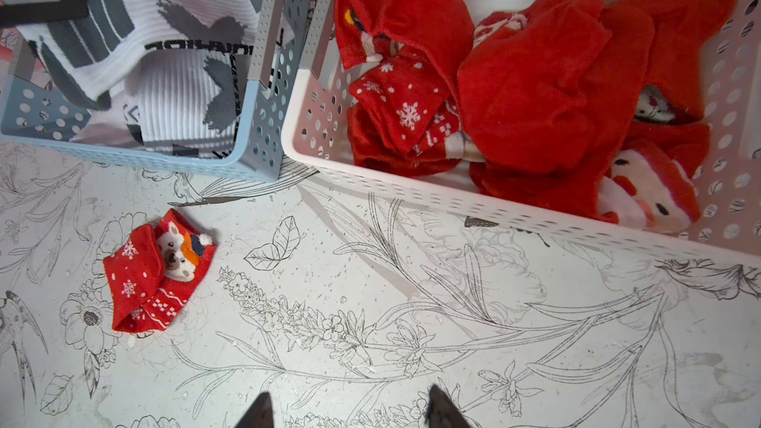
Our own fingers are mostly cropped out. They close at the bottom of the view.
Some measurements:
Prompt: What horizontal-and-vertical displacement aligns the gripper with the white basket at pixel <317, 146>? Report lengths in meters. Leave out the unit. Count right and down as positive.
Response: -0.029, -0.039

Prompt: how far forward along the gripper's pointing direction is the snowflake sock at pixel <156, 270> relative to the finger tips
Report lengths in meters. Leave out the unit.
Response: 0.195

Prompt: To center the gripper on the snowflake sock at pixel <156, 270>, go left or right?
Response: left

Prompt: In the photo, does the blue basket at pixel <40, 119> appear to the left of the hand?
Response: yes

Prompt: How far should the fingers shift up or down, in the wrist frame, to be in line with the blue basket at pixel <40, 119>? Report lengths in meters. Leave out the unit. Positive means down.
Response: -0.049

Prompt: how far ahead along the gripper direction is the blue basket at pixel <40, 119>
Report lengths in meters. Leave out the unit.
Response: 0.284

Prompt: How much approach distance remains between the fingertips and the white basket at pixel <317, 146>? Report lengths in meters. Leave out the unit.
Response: 0.198

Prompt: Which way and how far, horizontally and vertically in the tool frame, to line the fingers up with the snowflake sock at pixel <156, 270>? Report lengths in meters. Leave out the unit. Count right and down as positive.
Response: -0.197, 0.075

